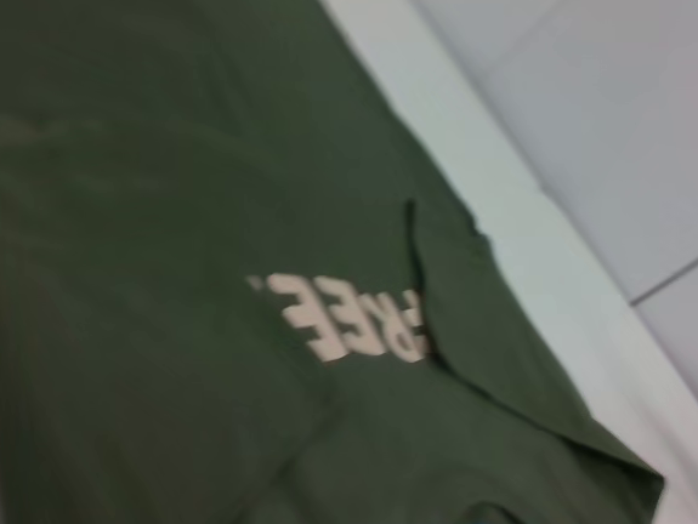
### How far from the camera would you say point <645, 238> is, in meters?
0.867 m

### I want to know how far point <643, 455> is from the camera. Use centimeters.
60.7 cm

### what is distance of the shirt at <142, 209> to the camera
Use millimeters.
335 mm

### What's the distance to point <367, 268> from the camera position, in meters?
0.461 m

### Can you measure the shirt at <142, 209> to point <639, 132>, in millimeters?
705 mm

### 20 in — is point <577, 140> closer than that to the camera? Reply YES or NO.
NO

